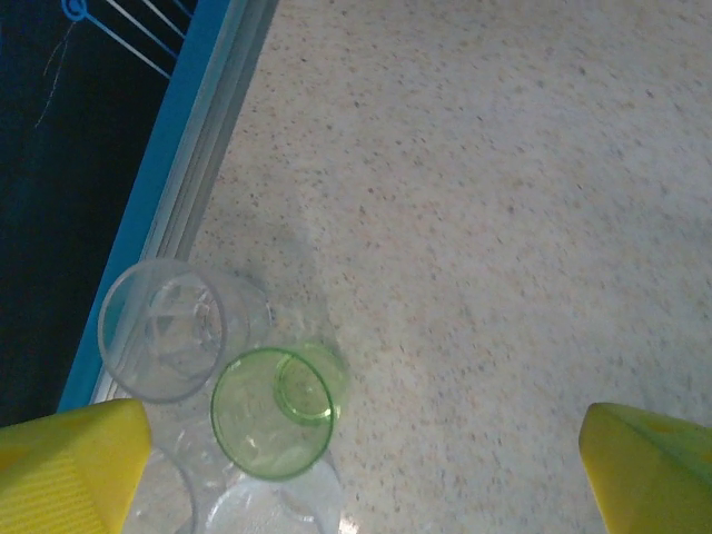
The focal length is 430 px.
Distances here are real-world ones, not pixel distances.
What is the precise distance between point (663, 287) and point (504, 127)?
14.7 cm

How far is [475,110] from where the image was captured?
305 millimetres

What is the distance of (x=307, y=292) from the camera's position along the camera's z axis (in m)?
0.323

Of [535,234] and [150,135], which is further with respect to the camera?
[150,135]

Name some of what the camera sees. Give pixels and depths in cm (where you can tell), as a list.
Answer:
- green cup (273, 413): 31.7 cm
- clear cup (167, 329)
- blue-edged wall (178, 178): 35.7 cm

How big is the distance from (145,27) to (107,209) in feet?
0.477

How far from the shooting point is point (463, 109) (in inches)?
12.08

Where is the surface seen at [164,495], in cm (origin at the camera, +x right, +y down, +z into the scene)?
(-15.1, 18.0, 33.7)

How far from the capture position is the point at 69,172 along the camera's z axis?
0.311 metres

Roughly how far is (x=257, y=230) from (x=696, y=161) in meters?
0.303

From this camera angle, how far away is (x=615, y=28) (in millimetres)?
289

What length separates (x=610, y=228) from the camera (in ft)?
0.925

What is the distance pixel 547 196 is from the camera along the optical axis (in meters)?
0.291

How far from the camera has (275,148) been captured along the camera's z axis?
1.100ft

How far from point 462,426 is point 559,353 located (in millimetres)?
81

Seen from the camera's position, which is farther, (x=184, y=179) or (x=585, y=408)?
(x=184, y=179)

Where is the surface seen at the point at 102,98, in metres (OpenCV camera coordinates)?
(-0.186, -0.123, 0.315)

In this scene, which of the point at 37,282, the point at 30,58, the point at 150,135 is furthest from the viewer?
the point at 150,135
